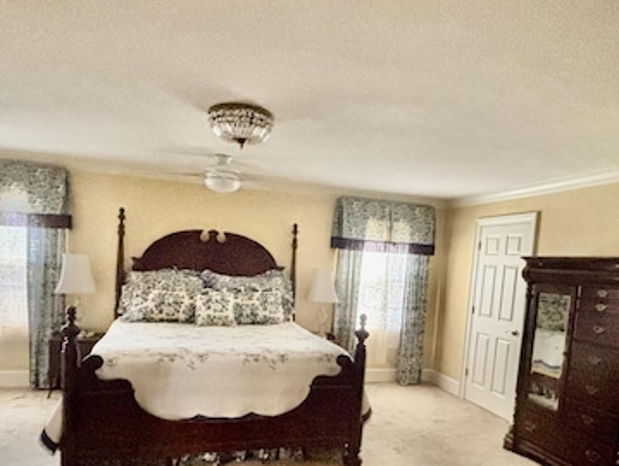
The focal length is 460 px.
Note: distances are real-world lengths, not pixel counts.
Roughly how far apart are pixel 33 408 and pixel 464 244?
4.57 meters

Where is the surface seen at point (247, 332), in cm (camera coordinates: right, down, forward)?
(-51, 83, 369)

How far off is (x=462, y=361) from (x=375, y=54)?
12.9 feet

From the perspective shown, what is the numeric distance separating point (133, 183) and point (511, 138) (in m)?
3.43

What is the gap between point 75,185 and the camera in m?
4.53

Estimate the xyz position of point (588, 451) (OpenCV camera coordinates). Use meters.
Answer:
(1.82, 1.42, 2.81)

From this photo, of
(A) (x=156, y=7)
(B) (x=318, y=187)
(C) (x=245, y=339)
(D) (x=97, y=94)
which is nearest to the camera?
(A) (x=156, y=7)

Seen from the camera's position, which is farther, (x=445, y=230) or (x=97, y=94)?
(x=445, y=230)

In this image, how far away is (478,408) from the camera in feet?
14.8

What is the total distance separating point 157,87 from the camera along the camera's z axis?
2.43 meters

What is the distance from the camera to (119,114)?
293 centimetres

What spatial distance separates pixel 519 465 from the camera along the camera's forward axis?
3.15m

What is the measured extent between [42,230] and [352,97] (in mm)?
3367

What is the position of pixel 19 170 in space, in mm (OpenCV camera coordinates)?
(-2621, -530, 4320)

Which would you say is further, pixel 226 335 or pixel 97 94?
pixel 226 335

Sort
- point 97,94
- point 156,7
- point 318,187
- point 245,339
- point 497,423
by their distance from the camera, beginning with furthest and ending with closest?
point 318,187 > point 497,423 > point 245,339 > point 97,94 > point 156,7

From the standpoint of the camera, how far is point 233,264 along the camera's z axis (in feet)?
15.7

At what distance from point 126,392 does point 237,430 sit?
0.72m

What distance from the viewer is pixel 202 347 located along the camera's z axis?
2.96 metres

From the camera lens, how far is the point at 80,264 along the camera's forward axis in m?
4.22

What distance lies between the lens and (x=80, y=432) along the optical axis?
8.38 ft

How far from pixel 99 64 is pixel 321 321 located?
3569 mm

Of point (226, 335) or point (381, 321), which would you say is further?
point (381, 321)
